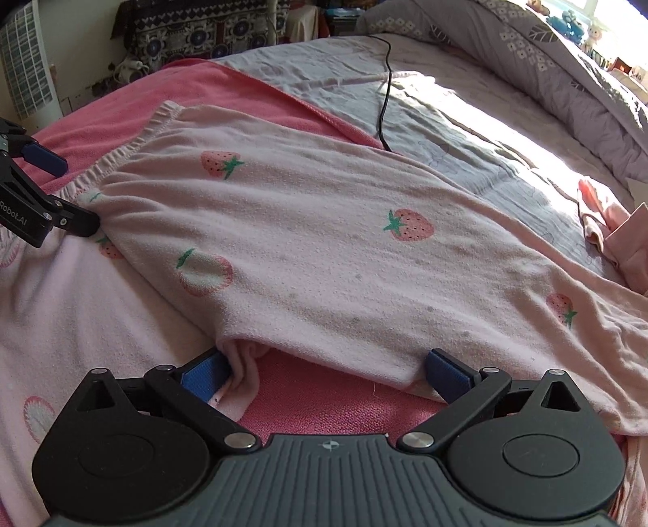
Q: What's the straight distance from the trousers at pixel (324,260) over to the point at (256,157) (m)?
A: 0.110 m
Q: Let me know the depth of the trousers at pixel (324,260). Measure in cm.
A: 17.3 cm
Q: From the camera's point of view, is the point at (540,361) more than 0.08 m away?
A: yes
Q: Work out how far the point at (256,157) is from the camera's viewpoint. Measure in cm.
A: 21.8 cm
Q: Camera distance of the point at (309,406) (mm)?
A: 135 mm
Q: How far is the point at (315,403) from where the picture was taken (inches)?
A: 5.4 in
